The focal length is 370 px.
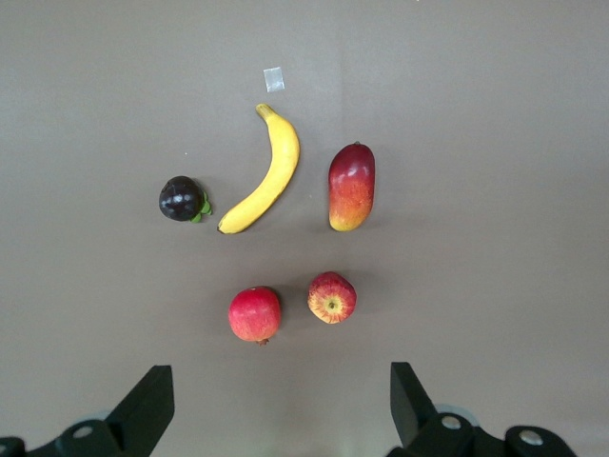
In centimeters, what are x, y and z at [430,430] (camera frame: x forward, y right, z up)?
(10.3, 3.5, -5.6)

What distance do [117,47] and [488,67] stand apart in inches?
19.87

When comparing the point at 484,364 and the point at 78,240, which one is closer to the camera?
the point at 78,240

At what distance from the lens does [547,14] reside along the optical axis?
0.48 metres

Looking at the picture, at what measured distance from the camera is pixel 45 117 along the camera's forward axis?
51.9cm

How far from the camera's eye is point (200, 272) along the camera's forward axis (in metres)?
0.57

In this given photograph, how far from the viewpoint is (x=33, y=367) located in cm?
61.8

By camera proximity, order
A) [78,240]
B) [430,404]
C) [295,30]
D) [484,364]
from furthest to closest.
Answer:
[484,364] → [78,240] → [295,30] → [430,404]

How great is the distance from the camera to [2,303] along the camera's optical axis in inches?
23.20

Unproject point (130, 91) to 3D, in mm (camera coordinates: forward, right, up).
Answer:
(510, -246, 196)

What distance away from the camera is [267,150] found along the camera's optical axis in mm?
528

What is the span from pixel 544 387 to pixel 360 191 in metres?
0.47

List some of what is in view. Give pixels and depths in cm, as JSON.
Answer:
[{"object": "apple", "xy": [332, 298], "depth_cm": 51.4}, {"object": "banana", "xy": [281, 169], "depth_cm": 50.0}]

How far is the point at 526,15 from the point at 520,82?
82 mm

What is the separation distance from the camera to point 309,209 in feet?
1.80

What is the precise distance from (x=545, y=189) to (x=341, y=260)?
316mm

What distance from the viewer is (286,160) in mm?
498

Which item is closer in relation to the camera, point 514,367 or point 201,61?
point 201,61
